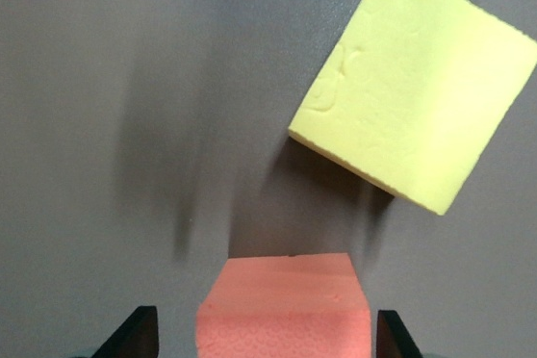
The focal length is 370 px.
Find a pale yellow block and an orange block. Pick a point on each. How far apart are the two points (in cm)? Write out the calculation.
Pale yellow block: pixel (418, 83), depth ≈ 11.9 cm
Orange block: pixel (285, 343), depth ≈ 12.3 cm
Difference in the image plane ≈ 9.5 cm
Depth difference = 12.3 - 11.9 = 0.4 cm
Distance = √(difference in the image plane² + depth difference²) = √(9.5² + 0.4²) = 9.5 cm
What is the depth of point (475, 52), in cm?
11.8
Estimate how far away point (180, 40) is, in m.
0.17
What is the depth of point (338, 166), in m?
0.18
